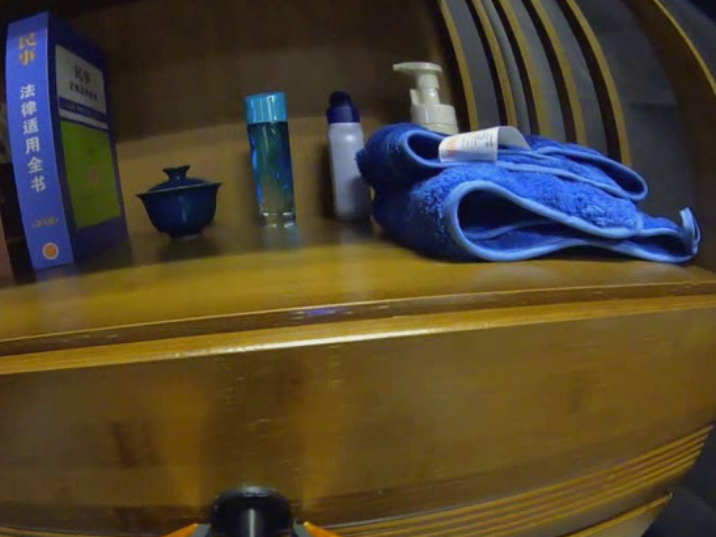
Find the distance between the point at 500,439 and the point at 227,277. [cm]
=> Roughly 13.3 centimetres.
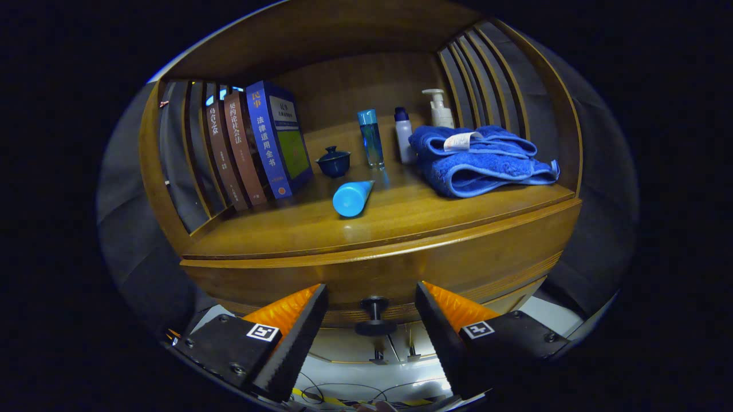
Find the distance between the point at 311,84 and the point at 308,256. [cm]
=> Roughly 48.0 centimetres.
